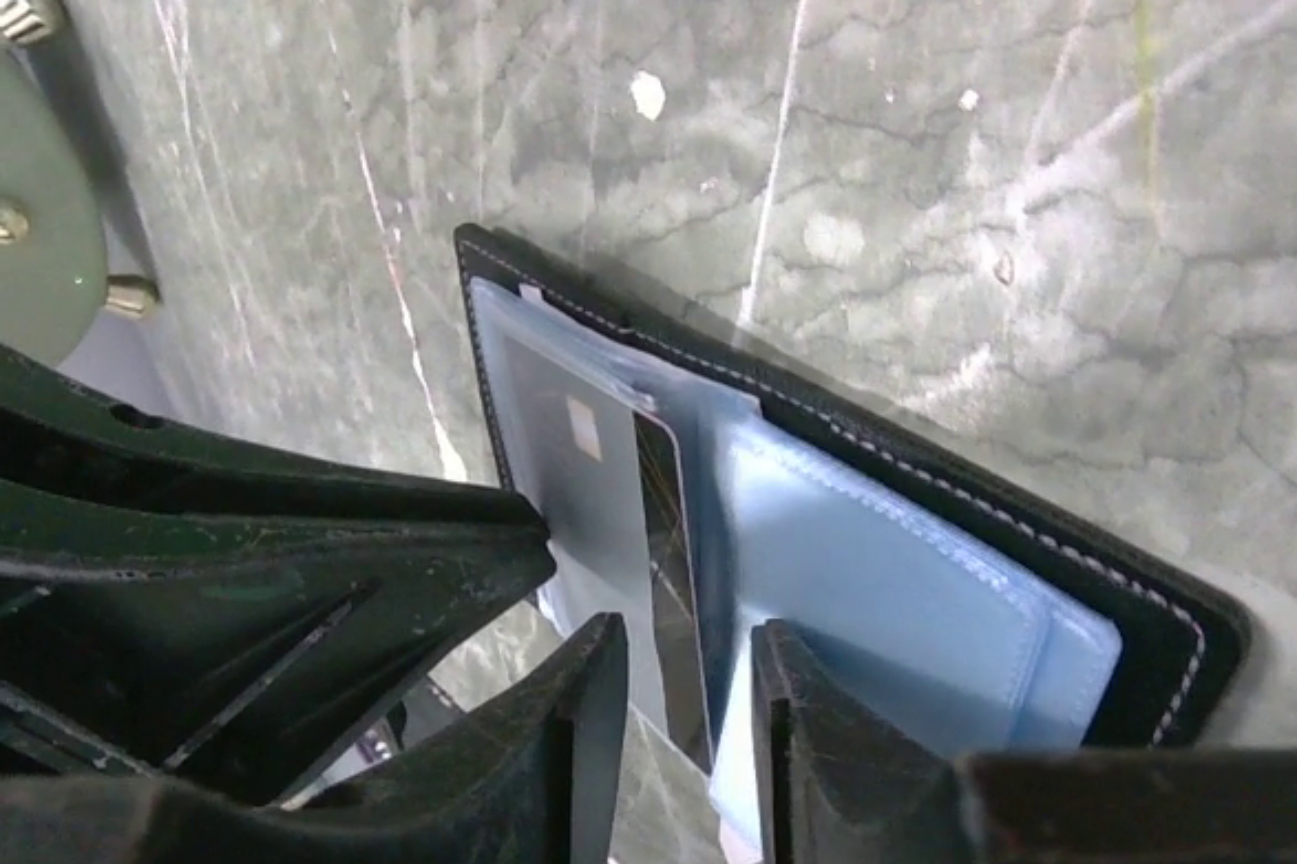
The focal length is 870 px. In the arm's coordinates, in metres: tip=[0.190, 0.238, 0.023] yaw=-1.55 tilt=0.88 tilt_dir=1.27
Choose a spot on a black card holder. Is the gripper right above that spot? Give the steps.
Black card holder: pixel (1185, 630)
Going straight down, the gripper lands at: (723, 612)
Gap right in the picture ≈ 0.066 m
Gap up in the picture ≈ 0.039 m, after correcting for the viewing angle (in raw pixels, the point is below the landing spot)
Picture right, in the arm's axes = (cos(yaw), sin(yaw)) = (cos(-1.55), sin(-1.55)) = (0.021, -1.000)
Picture up, in the arm's axes = (-sin(yaw), cos(yaw)) = (1.000, 0.021)
Move = gap right × picture right + gap up × picture up = 0.066 × (0.021, -1.000) + 0.039 × (1.000, 0.021) = (0.040, -0.065) m
Target = tip + move = (0.190, 0.238) + (0.040, -0.065) = (0.230, 0.173) m
Length of the move = √(0.040² + (-0.065)²) = 0.076 m
Lined up (within 0.02 m)? 0.076 ≥ 0.02, so no
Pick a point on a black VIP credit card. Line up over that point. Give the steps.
Black VIP credit card: pixel (659, 465)
Going straight down, the gripper lands at: (723, 612)
Gap right in the picture ≈ -0.013 m
Gap up in the picture ≈ 0.025 m
Picture right, in the arm's axes = (cos(yaw), sin(yaw)) = (cos(-1.55), sin(-1.55)) = (0.021, -1.000)
Picture up, in the arm's axes = (-sin(yaw), cos(yaw)) = (1.000, 0.021)
Move = gap right × picture right + gap up × picture up = -0.013 × (0.021, -1.000) + 0.025 × (1.000, 0.021) = (0.025, 0.014) m
Target = tip + move = (0.190, 0.238) + (0.025, 0.014) = (0.215, 0.252) m
Length of the move = √(0.025² + 0.014²) = 0.029 m
Lined up to begin with (within 0.02 m)? 0.029 ≥ 0.02, so no
